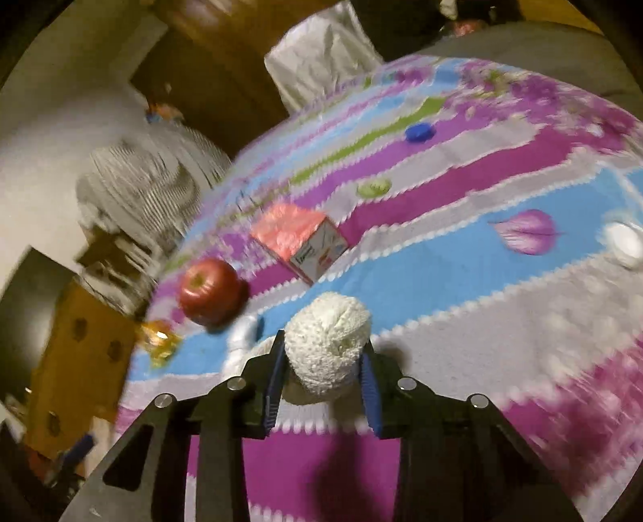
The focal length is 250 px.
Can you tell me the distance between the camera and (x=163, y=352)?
26.8cm

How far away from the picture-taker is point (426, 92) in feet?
1.13

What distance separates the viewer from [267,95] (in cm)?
157.5

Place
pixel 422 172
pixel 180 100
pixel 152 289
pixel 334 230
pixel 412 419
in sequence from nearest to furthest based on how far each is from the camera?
pixel 412 419 → pixel 334 230 → pixel 422 172 → pixel 152 289 → pixel 180 100

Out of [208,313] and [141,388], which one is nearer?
[208,313]

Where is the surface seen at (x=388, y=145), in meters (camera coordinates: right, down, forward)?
(0.089, -0.154, 0.297)

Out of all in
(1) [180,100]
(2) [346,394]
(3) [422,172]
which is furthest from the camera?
(1) [180,100]

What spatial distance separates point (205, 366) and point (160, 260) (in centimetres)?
128.4

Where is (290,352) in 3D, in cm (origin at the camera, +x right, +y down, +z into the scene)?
(-1.4, 4.0, 10.4)

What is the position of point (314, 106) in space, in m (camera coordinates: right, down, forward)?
(-0.028, -0.609, 0.842)

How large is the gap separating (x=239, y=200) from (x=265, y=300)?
1.157 ft

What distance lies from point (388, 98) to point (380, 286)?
45.9cm

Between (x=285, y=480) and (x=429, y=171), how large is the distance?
275mm

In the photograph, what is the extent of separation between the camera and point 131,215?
115.3 centimetres

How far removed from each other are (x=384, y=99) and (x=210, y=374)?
0.57 m

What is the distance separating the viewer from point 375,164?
28.6cm

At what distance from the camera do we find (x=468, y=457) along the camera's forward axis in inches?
1.71

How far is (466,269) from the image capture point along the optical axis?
133mm

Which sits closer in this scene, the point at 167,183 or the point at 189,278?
the point at 189,278

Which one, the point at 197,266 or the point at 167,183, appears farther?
the point at 167,183

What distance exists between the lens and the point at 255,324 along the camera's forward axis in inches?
8.18

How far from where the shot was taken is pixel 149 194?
1156 mm

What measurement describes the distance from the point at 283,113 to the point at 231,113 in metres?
0.74
